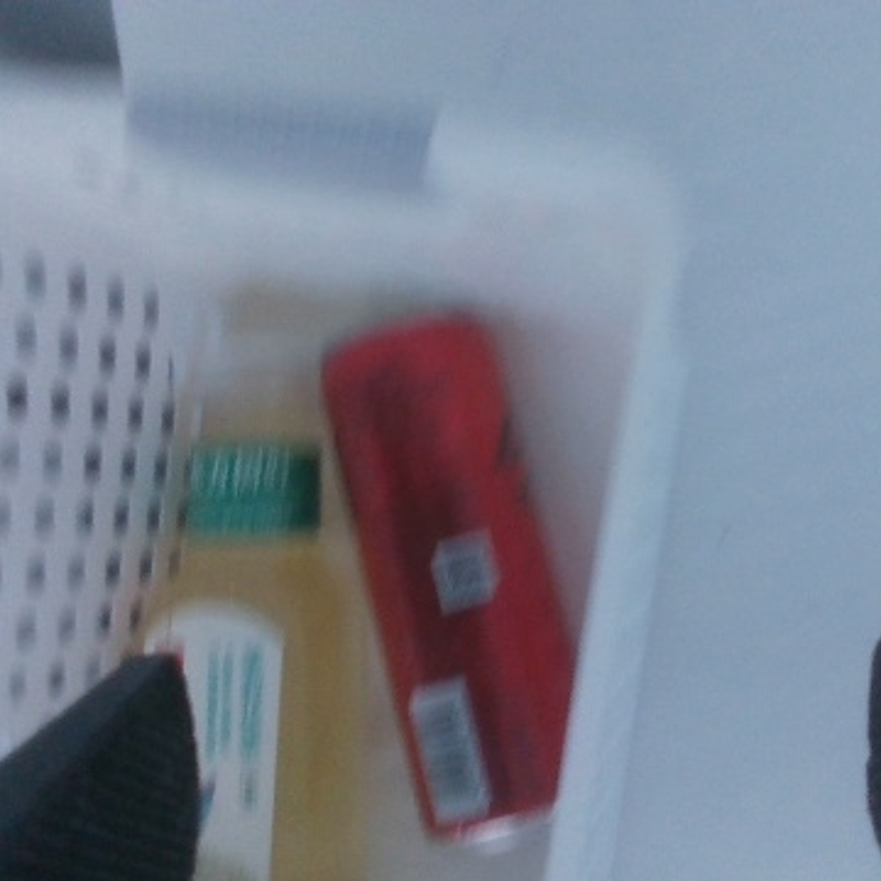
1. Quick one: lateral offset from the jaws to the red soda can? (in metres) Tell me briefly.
0.019 m left.
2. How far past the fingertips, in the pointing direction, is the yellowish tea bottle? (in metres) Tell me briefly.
0.179 m forward.
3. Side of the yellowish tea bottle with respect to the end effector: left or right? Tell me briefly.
I'm going with left.
